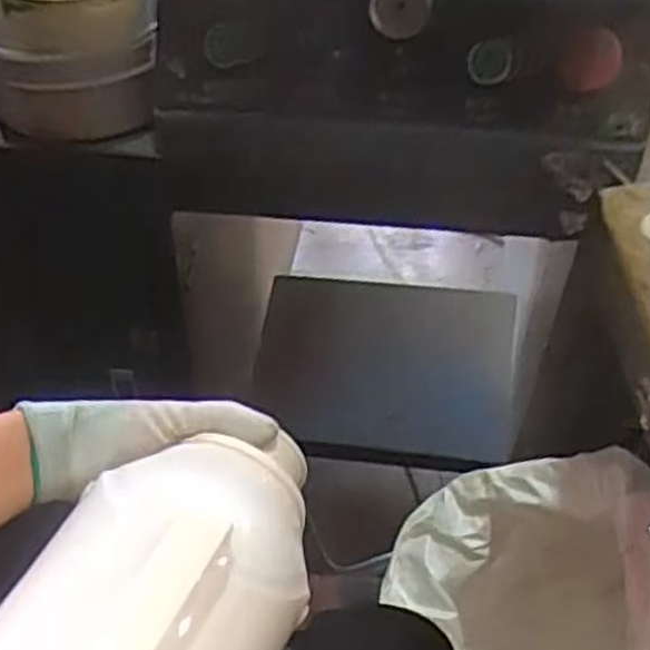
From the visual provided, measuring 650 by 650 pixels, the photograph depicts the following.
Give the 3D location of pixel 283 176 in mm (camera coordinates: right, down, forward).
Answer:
(-34, -110, 710)

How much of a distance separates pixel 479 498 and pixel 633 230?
0.724 feet

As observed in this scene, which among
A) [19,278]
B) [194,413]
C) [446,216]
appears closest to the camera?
[194,413]

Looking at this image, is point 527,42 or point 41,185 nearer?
point 527,42

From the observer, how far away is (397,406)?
1.217m

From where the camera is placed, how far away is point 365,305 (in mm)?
1289

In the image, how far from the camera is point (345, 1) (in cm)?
69.4

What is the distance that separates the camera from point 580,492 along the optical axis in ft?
1.984

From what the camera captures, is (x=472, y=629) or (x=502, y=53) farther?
(x=472, y=629)

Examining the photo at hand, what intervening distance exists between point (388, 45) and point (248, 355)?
1.832 feet

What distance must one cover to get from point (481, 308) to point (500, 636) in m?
0.632

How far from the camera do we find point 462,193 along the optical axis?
0.695 metres

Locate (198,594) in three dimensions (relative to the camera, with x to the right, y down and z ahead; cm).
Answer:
(-6.7, 14.3, 43.8)

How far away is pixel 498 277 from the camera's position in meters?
1.725

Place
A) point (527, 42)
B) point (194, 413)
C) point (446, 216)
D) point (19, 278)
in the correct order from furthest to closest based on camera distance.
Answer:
1. point (19, 278)
2. point (446, 216)
3. point (527, 42)
4. point (194, 413)

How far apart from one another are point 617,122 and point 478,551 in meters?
0.316

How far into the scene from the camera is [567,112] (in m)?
0.632

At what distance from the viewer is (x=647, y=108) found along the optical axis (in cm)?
63.4

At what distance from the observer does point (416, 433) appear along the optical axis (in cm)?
121.0

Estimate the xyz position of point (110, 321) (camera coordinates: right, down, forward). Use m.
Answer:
(-0.210, 0.000, 0.849)

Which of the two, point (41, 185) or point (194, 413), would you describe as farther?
point (41, 185)

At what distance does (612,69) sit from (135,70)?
344 millimetres

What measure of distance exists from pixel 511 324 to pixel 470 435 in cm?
17.4
